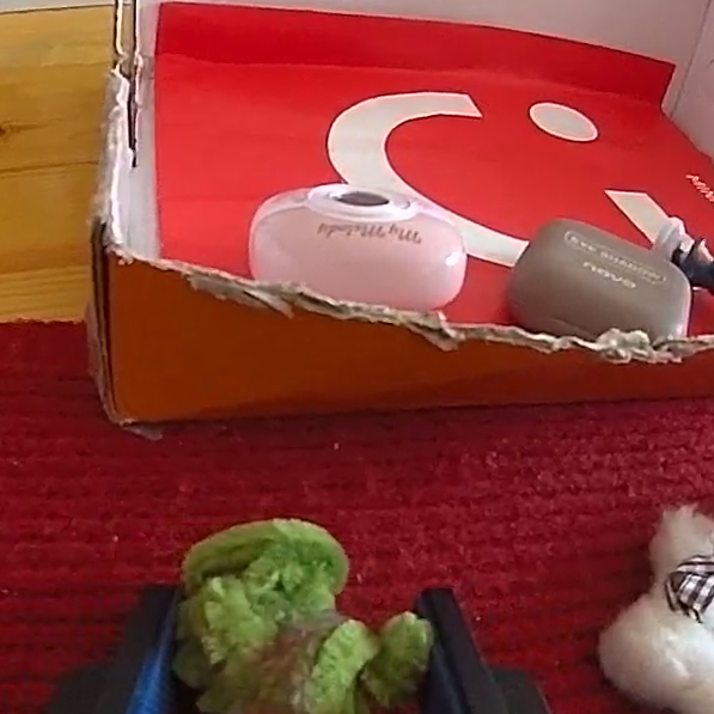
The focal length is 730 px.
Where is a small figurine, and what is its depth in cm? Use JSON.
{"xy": [697, 262], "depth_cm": 20.0}
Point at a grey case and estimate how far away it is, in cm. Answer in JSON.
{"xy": [604, 293], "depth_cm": 16.8}
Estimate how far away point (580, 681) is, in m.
0.126
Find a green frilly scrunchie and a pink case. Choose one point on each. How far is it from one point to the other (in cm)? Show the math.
Green frilly scrunchie: pixel (297, 675), depth ~ 9.7 cm
Pink case: pixel (359, 246), depth ~ 15.5 cm
Offset in the image plane ~ 7.4 cm
Depth offset = 15.5 - 9.7 = 5.8 cm
Distance = sqrt(offset in the image plane**2 + depth offset**2) = sqrt(7.4**2 + 5.8**2) = 9.4 cm
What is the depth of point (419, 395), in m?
0.154
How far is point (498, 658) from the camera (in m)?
0.129
